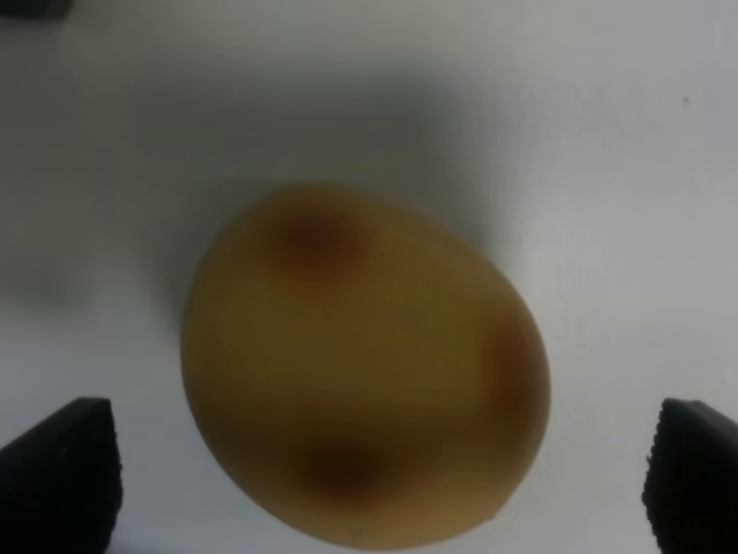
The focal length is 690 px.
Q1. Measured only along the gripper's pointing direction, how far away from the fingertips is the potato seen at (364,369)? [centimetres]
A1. 0.5 centimetres along the approach axis.

